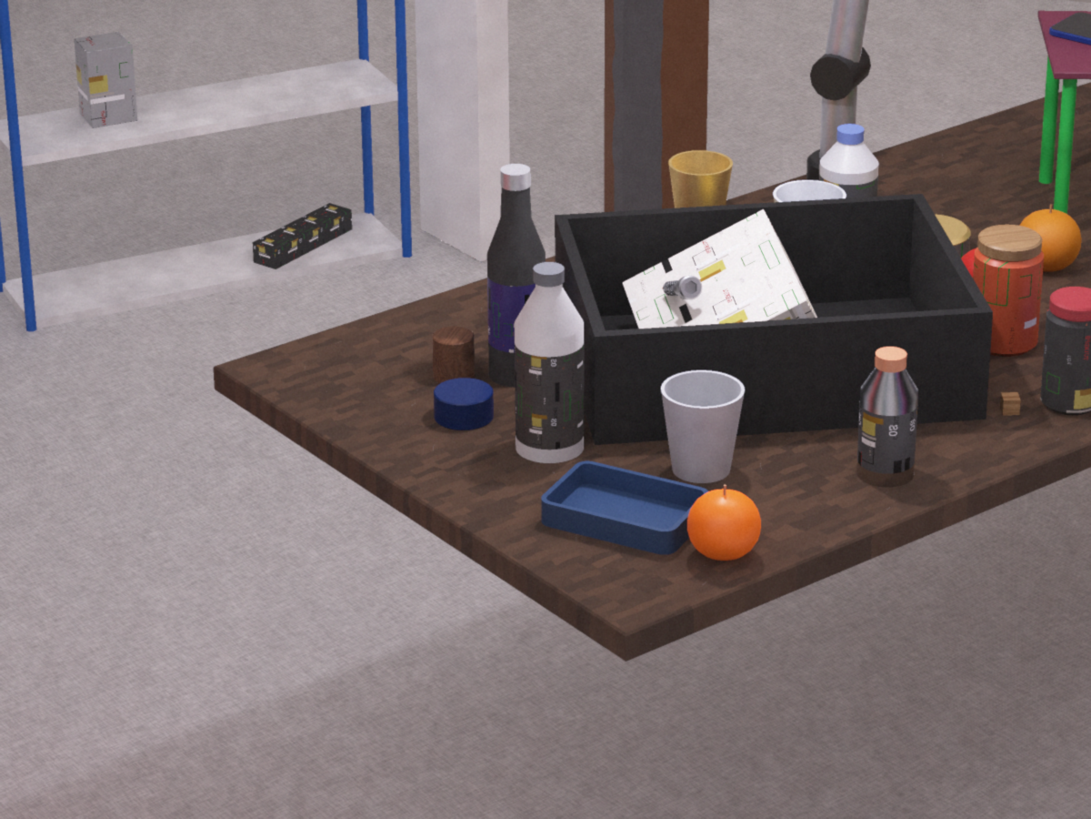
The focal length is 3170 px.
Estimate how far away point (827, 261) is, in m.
3.42
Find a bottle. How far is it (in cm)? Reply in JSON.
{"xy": [510, 270], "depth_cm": 321.5}
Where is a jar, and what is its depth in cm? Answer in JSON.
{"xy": [1011, 285], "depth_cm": 328.8}
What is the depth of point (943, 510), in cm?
305.2
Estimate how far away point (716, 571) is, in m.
2.94
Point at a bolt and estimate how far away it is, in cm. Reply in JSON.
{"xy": [684, 288], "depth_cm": 320.9}
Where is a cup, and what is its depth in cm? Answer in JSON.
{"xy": [700, 178], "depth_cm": 357.1}
